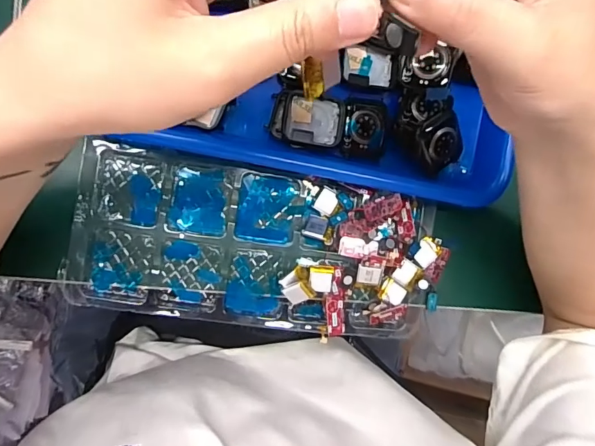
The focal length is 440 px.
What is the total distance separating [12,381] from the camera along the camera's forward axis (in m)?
0.80

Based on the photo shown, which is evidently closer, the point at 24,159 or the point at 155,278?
the point at 24,159

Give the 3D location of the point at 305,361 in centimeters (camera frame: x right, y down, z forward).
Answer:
(0.7, 11.9, 37.6)

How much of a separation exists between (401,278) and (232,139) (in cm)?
16.4

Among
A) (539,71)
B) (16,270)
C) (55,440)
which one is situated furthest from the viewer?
(16,270)

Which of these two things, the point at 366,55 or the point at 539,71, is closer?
the point at 539,71

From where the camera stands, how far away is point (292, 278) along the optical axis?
0.32 metres

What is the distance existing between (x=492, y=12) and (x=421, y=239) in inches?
8.50

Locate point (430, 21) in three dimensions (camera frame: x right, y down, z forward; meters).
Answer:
(0.044, -0.067, 0.146)

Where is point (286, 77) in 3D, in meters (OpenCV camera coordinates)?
(-0.008, -0.103, 0.308)

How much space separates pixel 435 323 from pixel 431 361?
0.236ft

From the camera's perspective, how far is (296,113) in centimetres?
30.8

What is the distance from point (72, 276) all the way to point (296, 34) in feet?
0.83

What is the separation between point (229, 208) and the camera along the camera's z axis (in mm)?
328

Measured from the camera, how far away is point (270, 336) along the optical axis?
16.36 inches

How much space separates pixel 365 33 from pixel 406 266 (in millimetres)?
233

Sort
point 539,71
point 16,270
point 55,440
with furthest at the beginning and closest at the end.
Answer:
point 16,270
point 55,440
point 539,71

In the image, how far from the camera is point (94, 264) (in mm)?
315

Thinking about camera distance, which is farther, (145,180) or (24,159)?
(145,180)

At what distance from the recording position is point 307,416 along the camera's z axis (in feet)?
1.03

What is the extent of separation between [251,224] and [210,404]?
5.17 inches

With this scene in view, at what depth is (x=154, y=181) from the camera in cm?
31.8

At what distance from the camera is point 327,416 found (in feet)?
1.03
